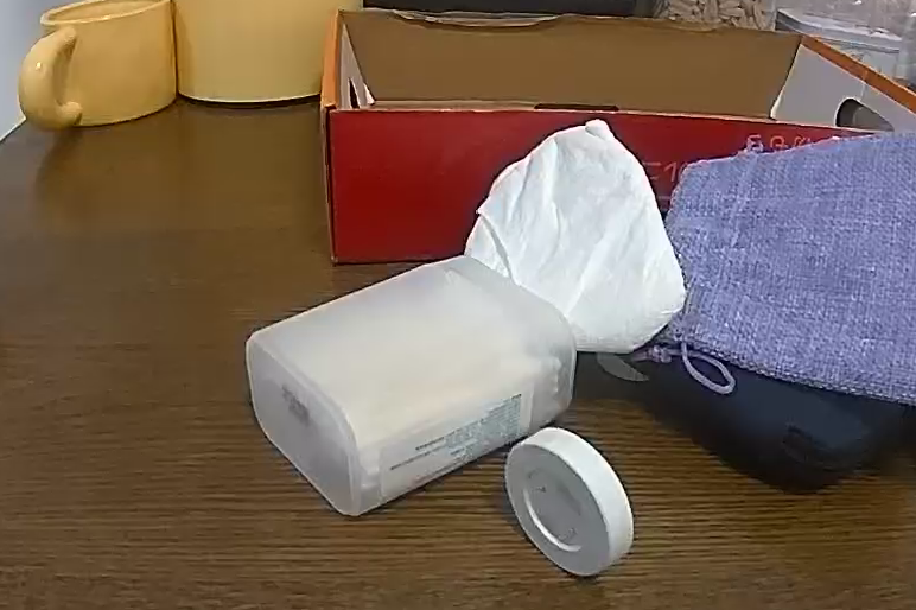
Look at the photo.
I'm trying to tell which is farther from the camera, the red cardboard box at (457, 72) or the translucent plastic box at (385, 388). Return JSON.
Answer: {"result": "red cardboard box"}
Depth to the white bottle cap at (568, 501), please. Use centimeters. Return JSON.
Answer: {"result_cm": 22.8}
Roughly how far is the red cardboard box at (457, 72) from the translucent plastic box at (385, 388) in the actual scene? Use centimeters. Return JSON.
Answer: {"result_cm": 37.4}
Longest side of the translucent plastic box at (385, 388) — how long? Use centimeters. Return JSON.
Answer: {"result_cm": 9.8}
